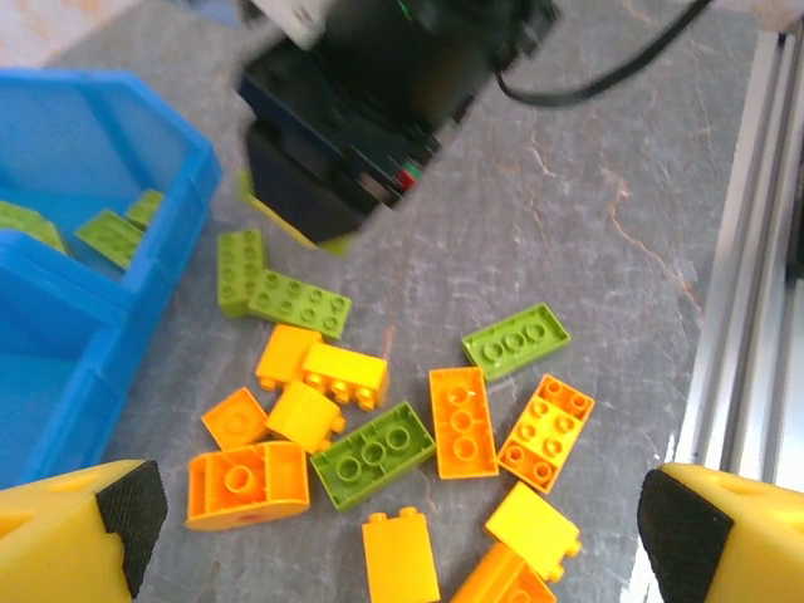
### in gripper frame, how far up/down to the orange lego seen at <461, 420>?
down 11.5cm

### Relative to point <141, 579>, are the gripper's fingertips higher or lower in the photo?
higher

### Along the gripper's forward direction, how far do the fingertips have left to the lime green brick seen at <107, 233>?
29.4cm

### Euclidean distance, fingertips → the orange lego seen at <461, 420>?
20.1cm

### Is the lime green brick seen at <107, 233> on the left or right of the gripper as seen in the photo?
left

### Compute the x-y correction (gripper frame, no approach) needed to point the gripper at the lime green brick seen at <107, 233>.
left 23.0cm and down 4.5cm

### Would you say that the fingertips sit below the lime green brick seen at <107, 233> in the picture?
yes

